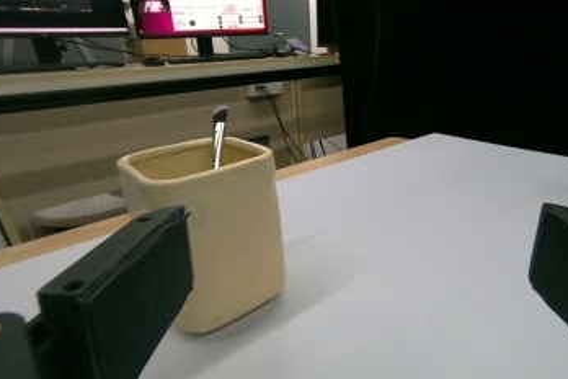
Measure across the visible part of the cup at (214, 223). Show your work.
True span ≈ 12.9 cm
Endpoints: (186, 141), (246, 312)
Span in pixels = sqrt((246 - 186)^2 + (312 - 141)^2) = 181 px
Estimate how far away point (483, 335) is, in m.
0.220
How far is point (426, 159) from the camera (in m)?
0.554
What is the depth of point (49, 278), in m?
0.301
